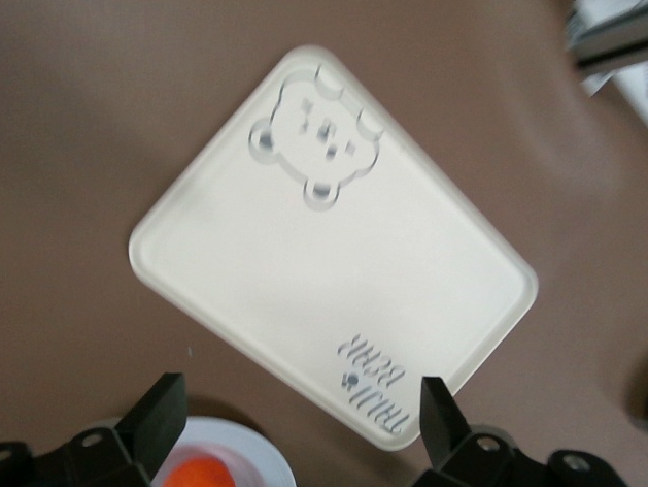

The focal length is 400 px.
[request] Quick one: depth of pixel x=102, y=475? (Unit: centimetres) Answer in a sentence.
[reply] From the look of it, pixel x=102, y=475 is 9 cm from the camera.
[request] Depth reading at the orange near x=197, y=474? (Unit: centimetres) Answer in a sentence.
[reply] From where the picture was taken, the orange near x=197, y=474 is about 38 cm away.
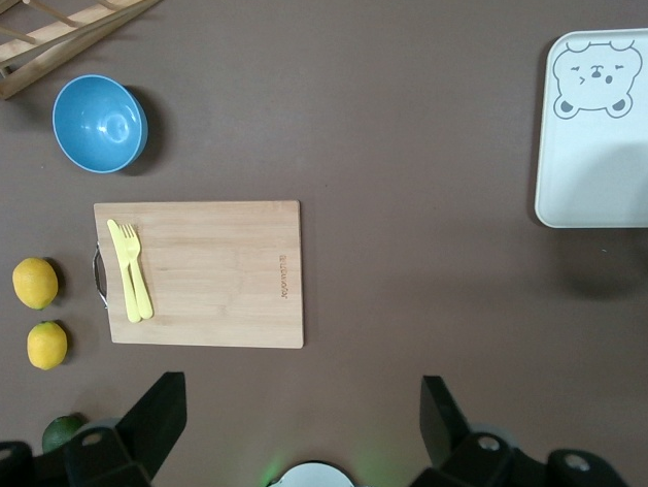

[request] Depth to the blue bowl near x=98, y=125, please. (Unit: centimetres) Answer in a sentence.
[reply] Seen from the camera, the blue bowl near x=98, y=125 lies at a depth of 60 cm.
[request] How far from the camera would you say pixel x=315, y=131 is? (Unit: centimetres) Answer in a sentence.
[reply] Along the camera's viewing axis, pixel x=315, y=131 is 60 cm out.
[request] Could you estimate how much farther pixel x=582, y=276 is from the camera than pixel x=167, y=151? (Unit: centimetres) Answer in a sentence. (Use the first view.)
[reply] The depth of pixel x=582, y=276 exceeds that of pixel x=167, y=151 by 12 cm.
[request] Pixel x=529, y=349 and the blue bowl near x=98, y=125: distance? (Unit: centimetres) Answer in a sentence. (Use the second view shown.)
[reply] The distance from pixel x=529, y=349 to the blue bowl near x=98, y=125 is 75 cm.
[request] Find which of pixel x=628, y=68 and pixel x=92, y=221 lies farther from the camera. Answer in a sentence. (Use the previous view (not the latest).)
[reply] Of pixel x=628, y=68 and pixel x=92, y=221, the one with the larger depth is pixel x=628, y=68.
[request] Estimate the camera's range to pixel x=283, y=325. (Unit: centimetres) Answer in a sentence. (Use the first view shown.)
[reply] From where the picture was taken, pixel x=283, y=325 is about 41 cm away.
